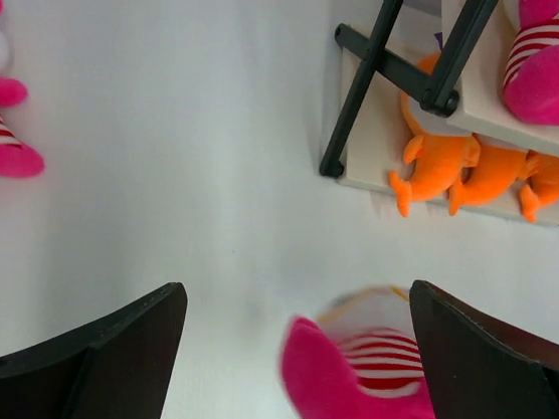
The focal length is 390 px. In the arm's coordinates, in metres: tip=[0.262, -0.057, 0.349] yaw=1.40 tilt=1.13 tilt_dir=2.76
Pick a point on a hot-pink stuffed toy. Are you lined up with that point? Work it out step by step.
Hot-pink stuffed toy: at (352, 367)
Going straight down, the gripper lands at: (184, 315)
Offset right in the image ≈ 0.052 m
Offset up in the image ≈ -0.034 m
Image right, in the arm's axes = (cos(yaw), sin(yaw)) = (cos(1.40), sin(1.40)) = (0.170, 0.985)
Image up, in the arm's axes = (-sin(yaw), cos(yaw)) = (-0.985, 0.170)
Move = offset right × image right + offset up × image up = 0.052 × (0.170, 0.985) + (-0.034) × (-0.985, 0.170) = (0.042, 0.045) m
Goal = tip + move = (0.262, -0.057) + (0.042, 0.045) = (0.304, -0.012) m
Distance to move = √(0.042² + 0.045²) = 0.062 m
Lined up (within 0.02 m)? 0.062 ≥ 0.02, so no
